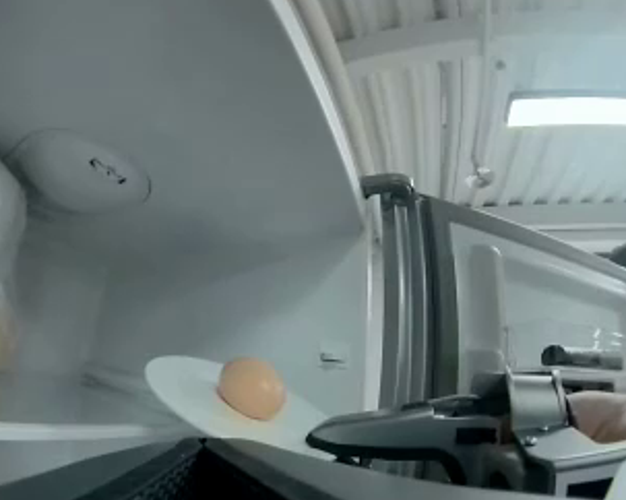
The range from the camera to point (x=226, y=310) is 0.36 m.
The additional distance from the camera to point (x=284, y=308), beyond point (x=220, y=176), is 0.09 m.
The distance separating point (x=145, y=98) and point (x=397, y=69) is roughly 1.64 m.
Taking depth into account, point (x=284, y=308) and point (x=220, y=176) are 0.16 m apart.
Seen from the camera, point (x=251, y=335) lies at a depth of 0.34 m.
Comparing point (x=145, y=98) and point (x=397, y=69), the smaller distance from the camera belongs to point (x=145, y=98).
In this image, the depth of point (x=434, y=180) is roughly 2.60 m.
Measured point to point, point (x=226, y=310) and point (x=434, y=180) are 2.57 m apart.
